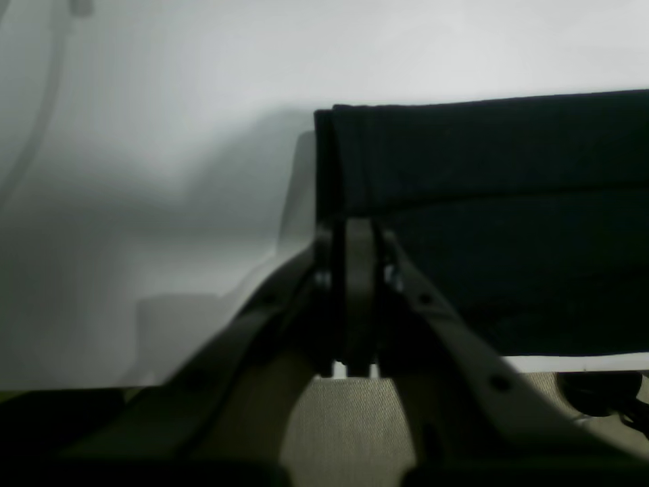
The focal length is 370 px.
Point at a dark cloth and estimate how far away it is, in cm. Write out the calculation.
Location: (575, 207)
Edges: (543, 97), (556, 354)
Apparent span = √((556 − 543)² + (354 − 97)²) = 257 px
True span ≈ 14.2 cm
Distance from the camera = focal length × true span / apparent span = 370 × 14.2 / 257 = 20.4 cm
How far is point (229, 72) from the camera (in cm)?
20.5
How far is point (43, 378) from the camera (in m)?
0.24
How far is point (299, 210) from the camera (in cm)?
21.6
